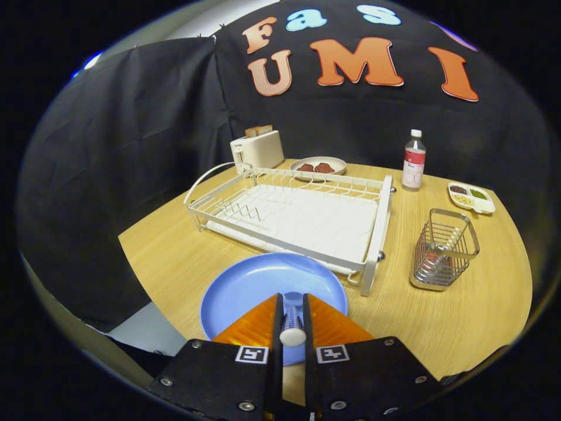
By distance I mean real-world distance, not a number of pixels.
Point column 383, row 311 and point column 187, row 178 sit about 103.4 cm from each other.
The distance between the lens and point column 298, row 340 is 7.9 cm.
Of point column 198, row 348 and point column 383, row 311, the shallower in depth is point column 198, row 348.
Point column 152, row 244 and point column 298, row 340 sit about 48.5 cm from each other.
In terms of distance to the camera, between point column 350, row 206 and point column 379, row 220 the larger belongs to point column 350, row 206.
